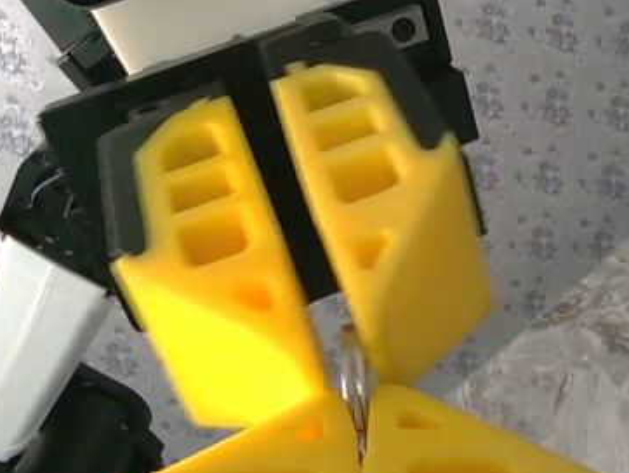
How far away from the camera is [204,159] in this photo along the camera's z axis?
12.8 cm

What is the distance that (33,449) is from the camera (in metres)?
0.432

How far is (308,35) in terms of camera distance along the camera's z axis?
0.141 meters

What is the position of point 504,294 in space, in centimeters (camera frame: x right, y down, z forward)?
(24.4, 7.3, 86.6)

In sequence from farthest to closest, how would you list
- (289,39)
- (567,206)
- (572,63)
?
(567,206), (572,63), (289,39)

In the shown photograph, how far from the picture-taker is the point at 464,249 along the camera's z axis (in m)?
0.111

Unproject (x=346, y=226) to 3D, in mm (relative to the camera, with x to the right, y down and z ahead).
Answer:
(5, -2, 103)

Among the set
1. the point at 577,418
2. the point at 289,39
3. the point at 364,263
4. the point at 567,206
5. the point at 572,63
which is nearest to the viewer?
the point at 364,263

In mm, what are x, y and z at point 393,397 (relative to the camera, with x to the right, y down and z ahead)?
(10, 20, 89)

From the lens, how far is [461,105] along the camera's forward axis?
0.548ft

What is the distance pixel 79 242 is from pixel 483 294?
0.224 m

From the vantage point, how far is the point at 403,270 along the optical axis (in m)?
0.099

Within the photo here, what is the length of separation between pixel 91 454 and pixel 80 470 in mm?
11

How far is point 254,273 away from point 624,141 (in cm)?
81.9

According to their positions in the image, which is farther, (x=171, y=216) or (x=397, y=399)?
(x=171, y=216)

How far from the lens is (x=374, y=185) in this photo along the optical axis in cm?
11.3

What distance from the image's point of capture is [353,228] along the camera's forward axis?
102 millimetres

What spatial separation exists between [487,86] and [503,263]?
227 millimetres

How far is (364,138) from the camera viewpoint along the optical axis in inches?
4.53

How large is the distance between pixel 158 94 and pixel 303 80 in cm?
3.8

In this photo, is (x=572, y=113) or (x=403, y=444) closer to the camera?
(x=403, y=444)

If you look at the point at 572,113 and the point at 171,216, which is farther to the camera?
the point at 572,113

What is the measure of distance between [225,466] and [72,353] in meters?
0.315
